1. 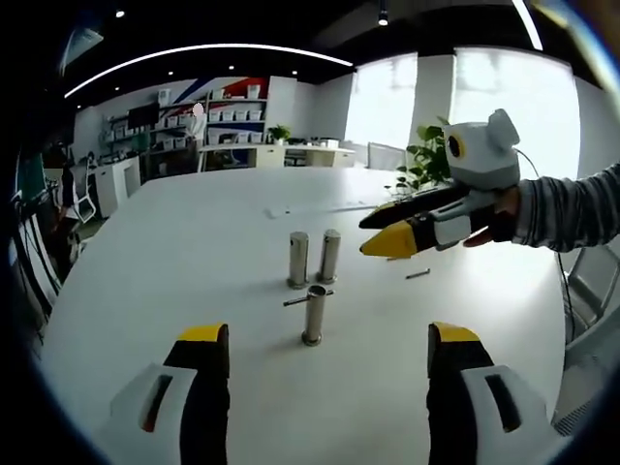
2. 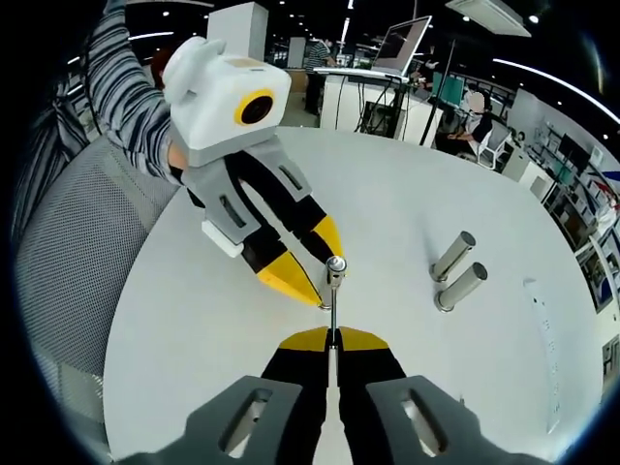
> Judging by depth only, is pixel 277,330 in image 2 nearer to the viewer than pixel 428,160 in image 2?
Yep
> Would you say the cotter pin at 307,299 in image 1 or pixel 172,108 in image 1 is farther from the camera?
Pixel 172,108 in image 1
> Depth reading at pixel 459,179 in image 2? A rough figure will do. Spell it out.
Three hundred ninety-six millimetres
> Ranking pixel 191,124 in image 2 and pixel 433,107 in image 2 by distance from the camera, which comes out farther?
Pixel 433,107 in image 2
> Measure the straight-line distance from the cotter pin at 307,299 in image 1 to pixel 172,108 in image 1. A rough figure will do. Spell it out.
Five thousand nine hundred fifty-five millimetres
